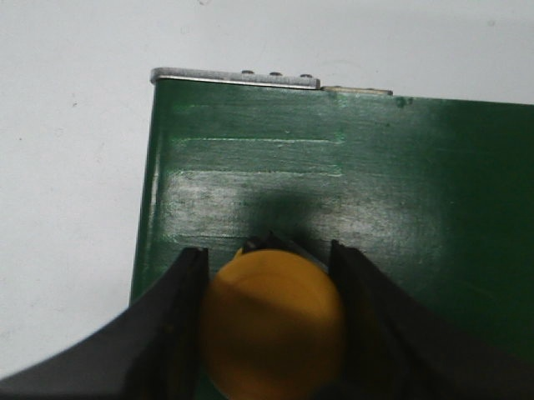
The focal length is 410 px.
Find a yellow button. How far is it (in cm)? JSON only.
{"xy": [271, 335], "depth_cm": 10.3}
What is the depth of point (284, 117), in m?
0.19
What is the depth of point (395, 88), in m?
0.26
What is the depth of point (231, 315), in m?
0.10
